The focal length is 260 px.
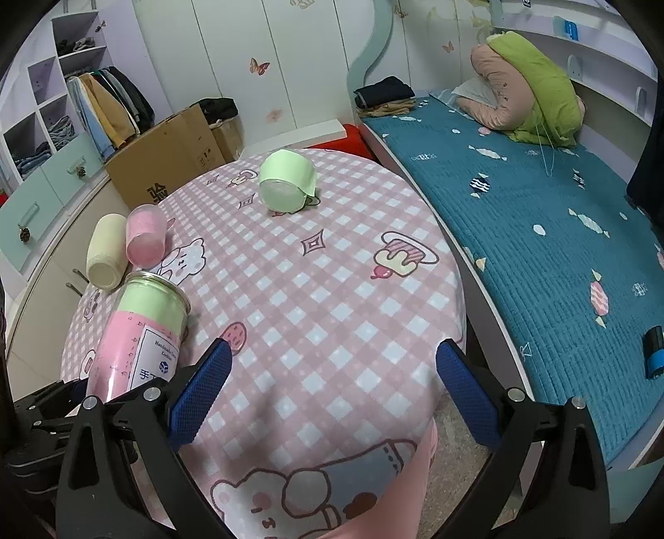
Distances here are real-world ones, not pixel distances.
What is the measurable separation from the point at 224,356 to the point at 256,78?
1.654 meters

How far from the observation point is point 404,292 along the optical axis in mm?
180

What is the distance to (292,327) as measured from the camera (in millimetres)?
182

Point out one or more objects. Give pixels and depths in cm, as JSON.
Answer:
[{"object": "cardboard box", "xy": [174, 154], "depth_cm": 80.4}, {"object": "round table", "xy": [332, 290], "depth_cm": 19.6}, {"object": "teal cover", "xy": [540, 232], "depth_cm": 51.3}]

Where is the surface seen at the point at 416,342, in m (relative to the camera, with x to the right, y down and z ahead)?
(0.054, 0.046, 0.153)

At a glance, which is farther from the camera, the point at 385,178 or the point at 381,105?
the point at 381,105

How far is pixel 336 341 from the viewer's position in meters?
0.168

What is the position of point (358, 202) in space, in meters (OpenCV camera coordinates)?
(0.028, -0.071, 0.263)

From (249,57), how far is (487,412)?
1.726 meters

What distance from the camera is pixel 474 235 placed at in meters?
0.561

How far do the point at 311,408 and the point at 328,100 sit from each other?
167.8cm

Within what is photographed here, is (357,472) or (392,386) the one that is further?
(392,386)

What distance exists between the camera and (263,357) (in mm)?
170

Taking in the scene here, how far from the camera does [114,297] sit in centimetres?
26.7

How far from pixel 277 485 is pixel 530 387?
0.475m

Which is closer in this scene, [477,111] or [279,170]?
[279,170]

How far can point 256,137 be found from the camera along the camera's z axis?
4.822 feet

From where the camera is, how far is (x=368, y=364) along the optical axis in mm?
152
